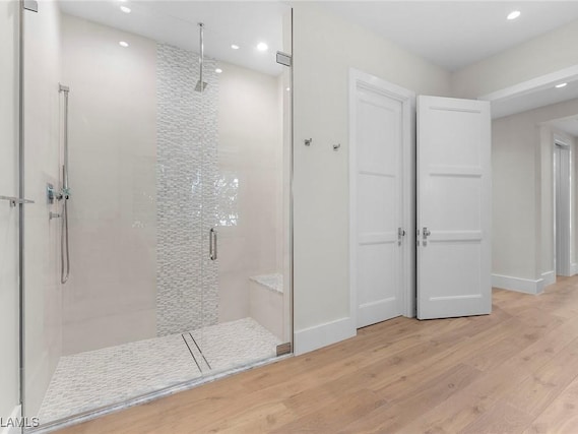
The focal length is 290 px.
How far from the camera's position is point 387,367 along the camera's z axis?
2.13 meters

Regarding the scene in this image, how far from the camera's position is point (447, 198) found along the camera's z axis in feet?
10.3

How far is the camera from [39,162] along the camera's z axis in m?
1.82

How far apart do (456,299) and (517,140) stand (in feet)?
9.62

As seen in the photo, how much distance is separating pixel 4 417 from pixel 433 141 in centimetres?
378

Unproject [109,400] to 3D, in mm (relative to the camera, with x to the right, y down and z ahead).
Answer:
(-1095, 1121, 1780)

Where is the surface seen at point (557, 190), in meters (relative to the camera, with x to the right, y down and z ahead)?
(4.91, -0.48, 5.20)

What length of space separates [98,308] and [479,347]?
323cm

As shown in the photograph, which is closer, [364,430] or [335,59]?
[364,430]

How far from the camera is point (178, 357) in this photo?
92.1 inches

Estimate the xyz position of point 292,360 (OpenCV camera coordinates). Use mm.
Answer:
(26, 1134, 2287)

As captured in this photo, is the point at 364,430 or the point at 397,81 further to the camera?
the point at 397,81

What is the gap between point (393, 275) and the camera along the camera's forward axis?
124 inches

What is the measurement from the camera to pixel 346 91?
269 cm

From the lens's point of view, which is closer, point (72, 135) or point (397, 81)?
point (72, 135)

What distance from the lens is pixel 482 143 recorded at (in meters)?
3.20

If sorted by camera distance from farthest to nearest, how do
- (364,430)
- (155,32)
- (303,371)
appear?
(155,32)
(303,371)
(364,430)

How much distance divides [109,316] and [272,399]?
1606 mm

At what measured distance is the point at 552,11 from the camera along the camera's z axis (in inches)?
101

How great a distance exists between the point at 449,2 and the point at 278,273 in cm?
279

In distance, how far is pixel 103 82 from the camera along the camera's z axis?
243 cm

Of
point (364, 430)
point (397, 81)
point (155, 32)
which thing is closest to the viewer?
point (364, 430)

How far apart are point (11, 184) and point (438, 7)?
3.38 meters
